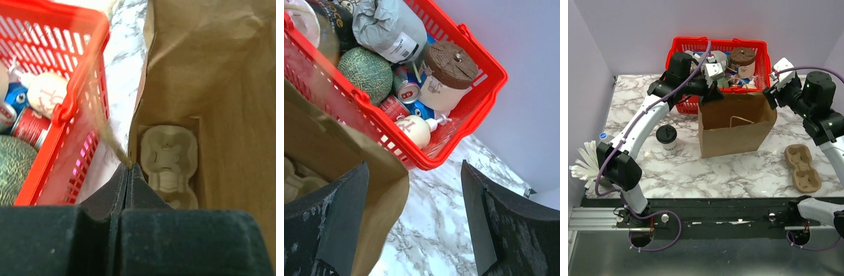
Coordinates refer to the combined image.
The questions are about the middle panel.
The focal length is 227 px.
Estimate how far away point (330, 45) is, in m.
0.420
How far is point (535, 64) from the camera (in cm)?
48.8
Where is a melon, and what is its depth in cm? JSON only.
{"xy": [364, 72], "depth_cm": 43.0}
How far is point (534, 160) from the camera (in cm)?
66.0
